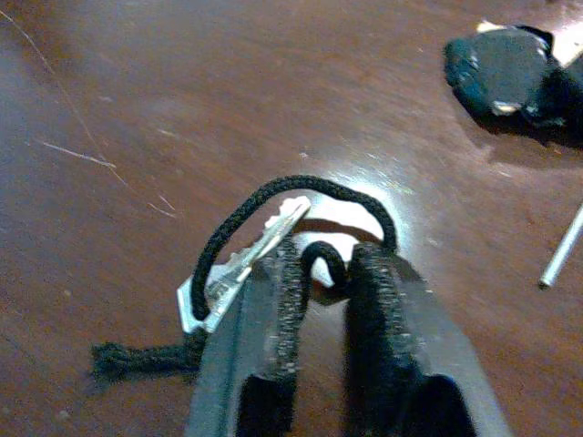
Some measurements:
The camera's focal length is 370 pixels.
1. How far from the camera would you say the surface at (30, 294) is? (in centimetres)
11.2 centimetres.
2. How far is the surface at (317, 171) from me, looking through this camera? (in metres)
0.132 metres.
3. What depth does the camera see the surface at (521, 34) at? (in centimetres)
14.8 centimetres.
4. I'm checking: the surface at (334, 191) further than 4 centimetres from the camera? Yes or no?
Yes.
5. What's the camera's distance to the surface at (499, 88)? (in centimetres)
13.9 centimetres.
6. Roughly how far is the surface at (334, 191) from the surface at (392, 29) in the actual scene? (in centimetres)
10.3 centimetres.
